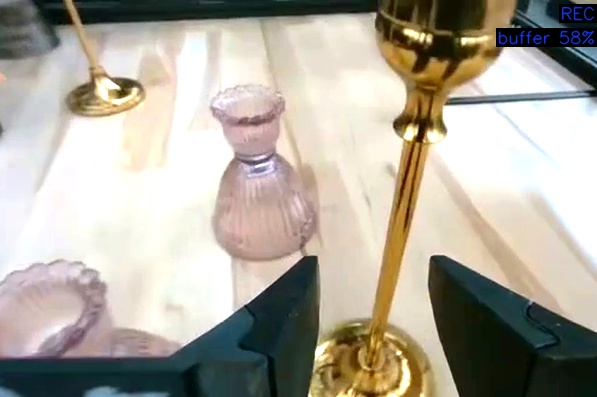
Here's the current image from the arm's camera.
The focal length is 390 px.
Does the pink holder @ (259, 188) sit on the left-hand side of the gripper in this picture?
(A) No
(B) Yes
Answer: B
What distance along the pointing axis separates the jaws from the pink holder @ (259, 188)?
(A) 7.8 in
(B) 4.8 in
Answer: B
